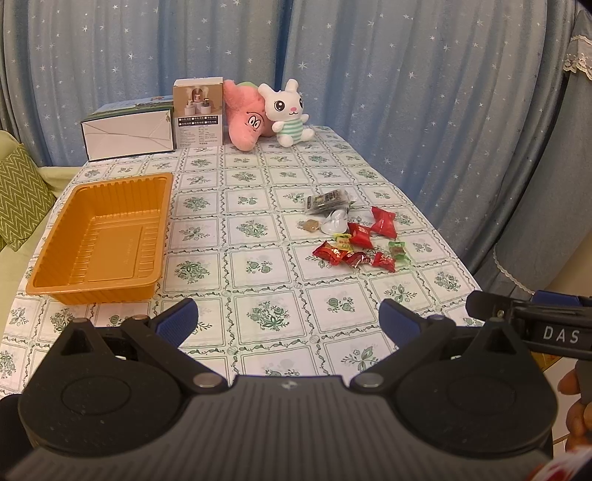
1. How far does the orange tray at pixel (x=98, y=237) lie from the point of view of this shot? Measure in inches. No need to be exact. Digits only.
16
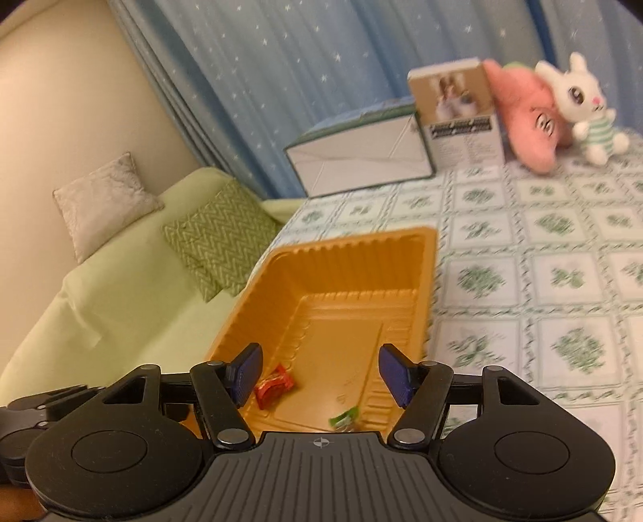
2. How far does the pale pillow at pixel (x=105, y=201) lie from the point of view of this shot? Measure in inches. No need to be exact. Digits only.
40
